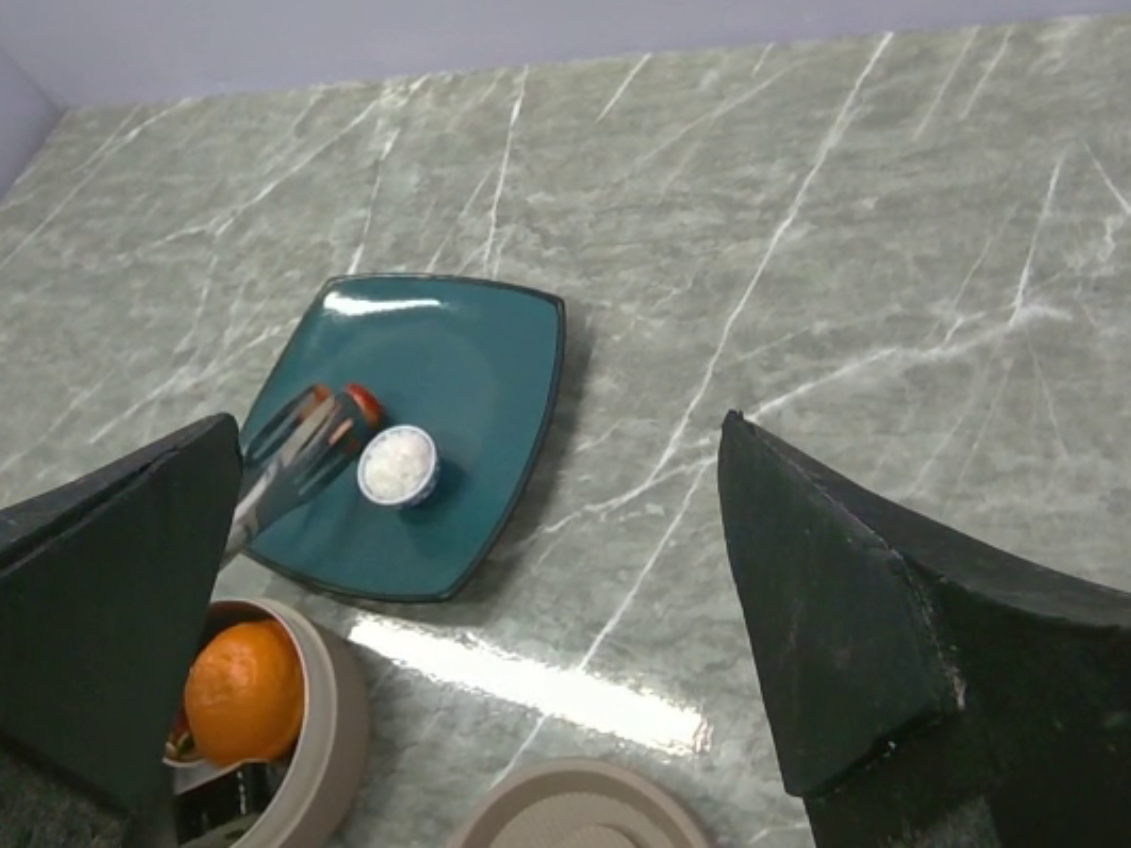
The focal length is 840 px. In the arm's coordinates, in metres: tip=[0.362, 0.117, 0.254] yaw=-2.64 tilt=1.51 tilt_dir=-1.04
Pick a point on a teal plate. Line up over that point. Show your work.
Teal plate: pixel (456, 356)
Going straight down, the gripper lands at: (730, 717)
Gap right in the image ≈ -0.119 m
Gap up in the image ≈ 0.191 m
Image right, in the arm's axes = (cos(yaw), sin(yaw)) = (cos(-2.64), sin(-2.64)) = (-0.877, -0.481)
Image up, in the arm's axes = (-sin(yaw), cos(yaw)) = (0.481, -0.877)
Move = gap right × image right + gap up × image up = -0.119 × (-0.877, -0.481) + 0.191 × (0.481, -0.877) = (0.196, -0.110) m
Goal = tip + move = (0.362, 0.117) + (0.196, -0.110) = (0.558, 0.007) m
Length of the move = √(0.196² + (-0.110)²) = 0.225 m
Lined up to begin with (within 0.02 m)? 0.225 ≥ 0.02, so no
